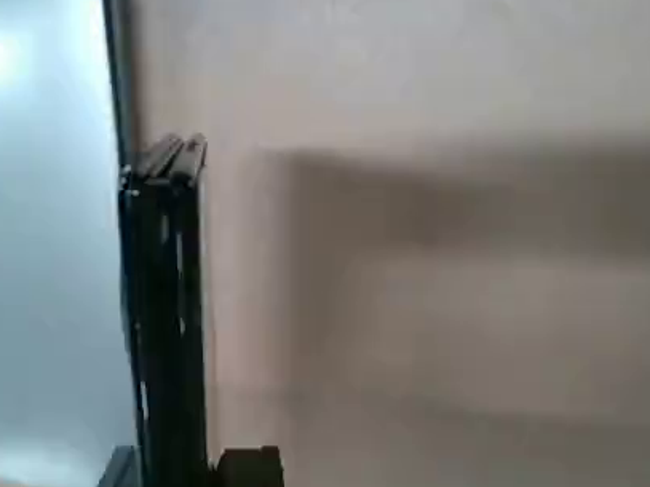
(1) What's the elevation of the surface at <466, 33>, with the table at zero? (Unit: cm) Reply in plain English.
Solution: It's 0.0 cm up.
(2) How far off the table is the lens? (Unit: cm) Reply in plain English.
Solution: The camera is at 18.5 cm.
